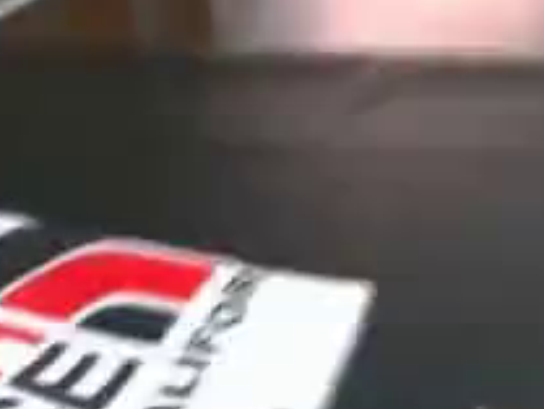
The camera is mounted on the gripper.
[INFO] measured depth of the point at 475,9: 288.2 cm
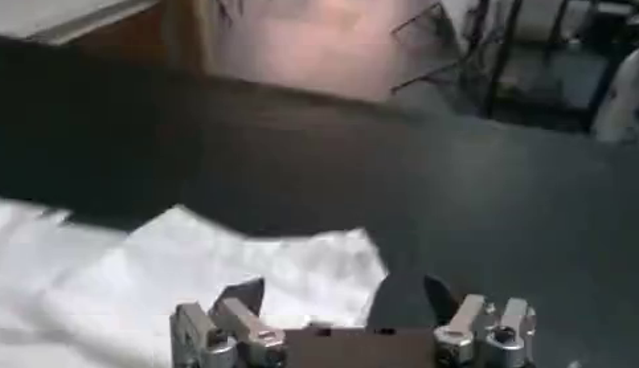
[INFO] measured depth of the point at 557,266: 34.8 cm
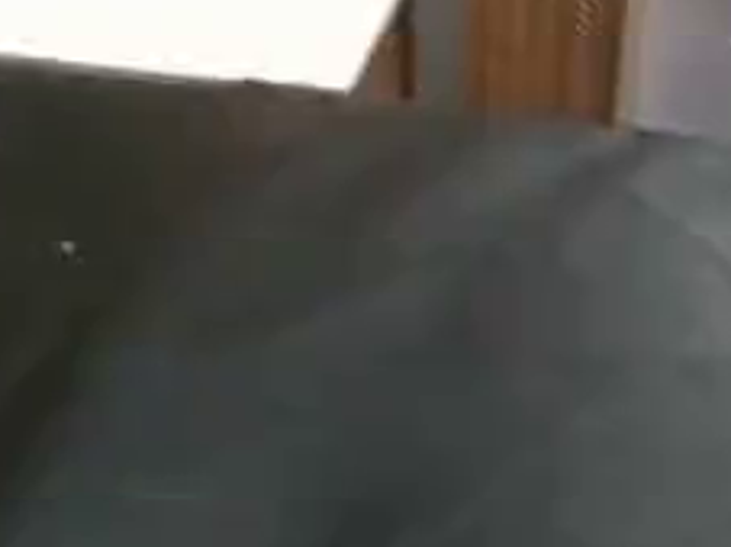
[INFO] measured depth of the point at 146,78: 41.9 cm
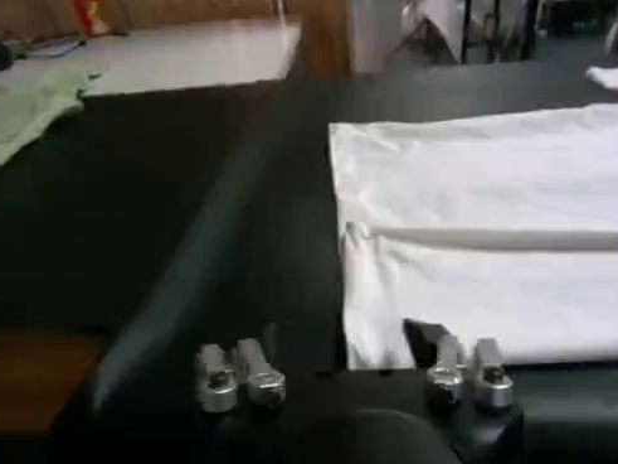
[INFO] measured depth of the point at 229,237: 37.1 cm
